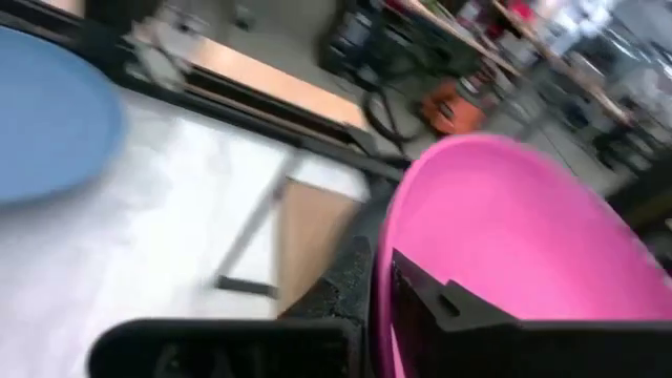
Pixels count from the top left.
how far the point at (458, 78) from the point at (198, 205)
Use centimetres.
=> 294.4 cm
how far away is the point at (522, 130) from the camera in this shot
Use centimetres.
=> 320.0 cm
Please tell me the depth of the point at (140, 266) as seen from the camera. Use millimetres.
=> 258 mm
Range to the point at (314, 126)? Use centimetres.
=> 48.1 cm
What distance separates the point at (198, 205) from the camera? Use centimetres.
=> 31.7 cm
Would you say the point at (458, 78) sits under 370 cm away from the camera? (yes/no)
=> Yes
